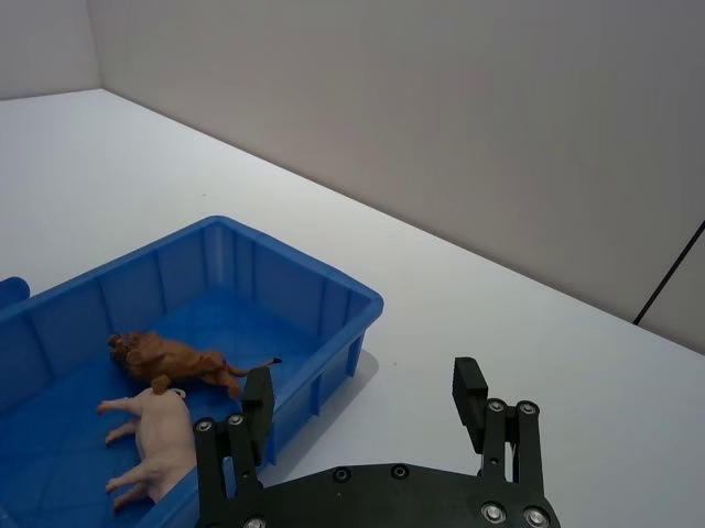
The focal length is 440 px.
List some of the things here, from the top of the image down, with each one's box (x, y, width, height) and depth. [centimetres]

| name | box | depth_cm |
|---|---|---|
| blue plastic bin | [0, 217, 383, 311] | 40.7 |
| brown lion figurine | [108, 331, 142, 68] | 29.1 |

